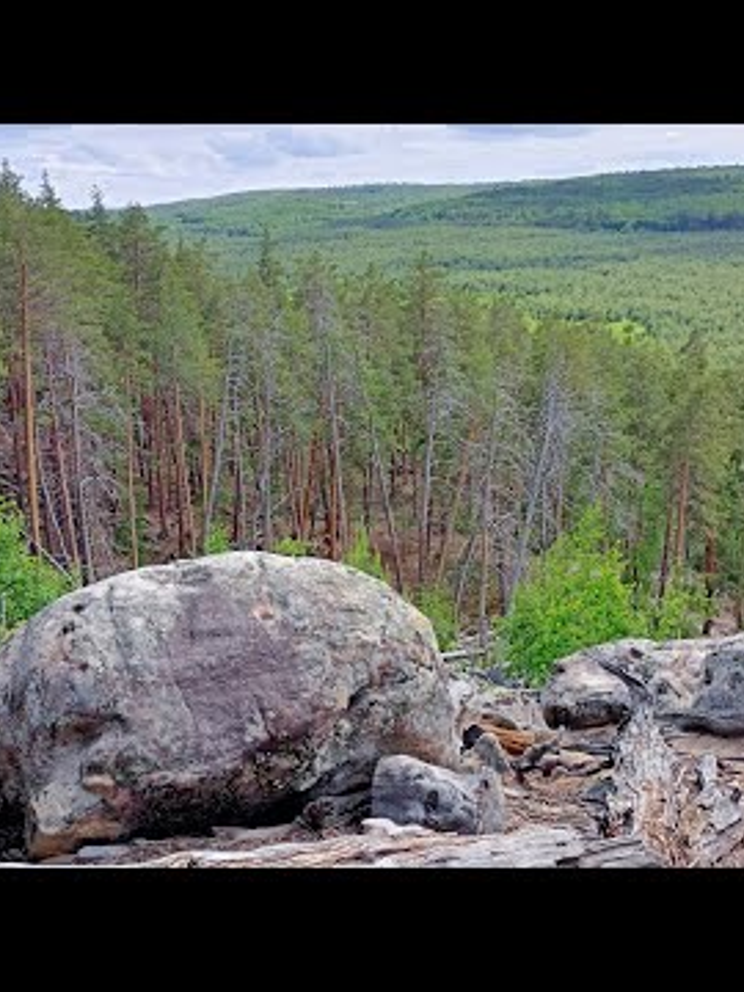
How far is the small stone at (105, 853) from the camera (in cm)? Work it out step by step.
Endpoints: (72, 855), (130, 851)
Actual span ≈ 24.0 cm
Span in the image = √((130 - 72)² + (855 - 851)²) = 58 px
Focal length ≈ 1110 px
Depth = focal length × actual span / span in the image = 1110 × 24.0 / 58 = 459.3 cm
